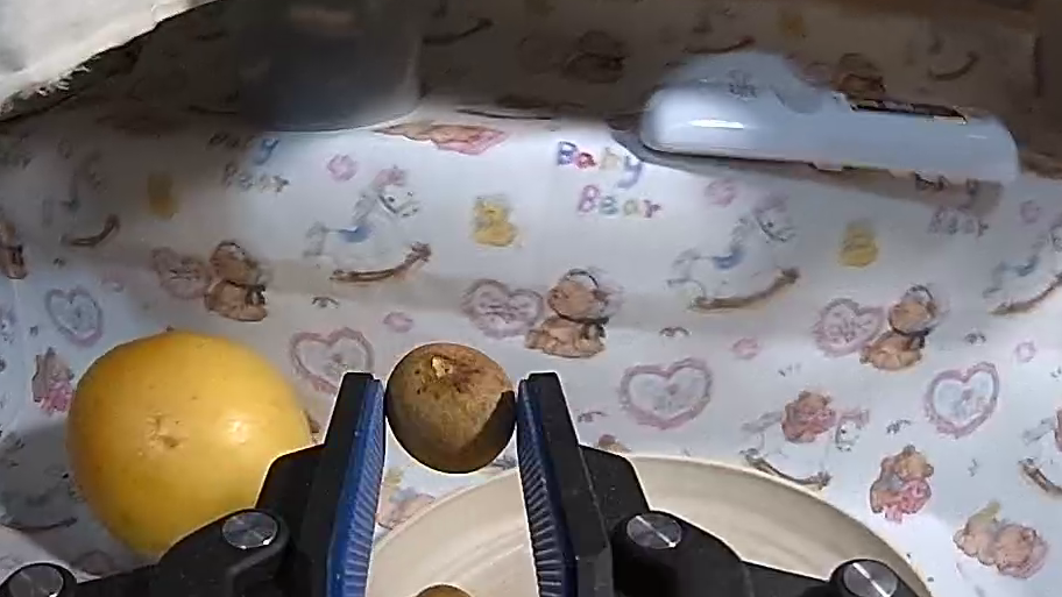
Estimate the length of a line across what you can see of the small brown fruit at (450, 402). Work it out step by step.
Actual span ≈ 2.4 cm
Opposite edges: (450, 343), (450, 474)
Apparent span = 474 − 343 = 131 px
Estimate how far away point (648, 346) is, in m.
0.254
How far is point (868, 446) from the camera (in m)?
0.247
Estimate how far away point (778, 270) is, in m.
0.233
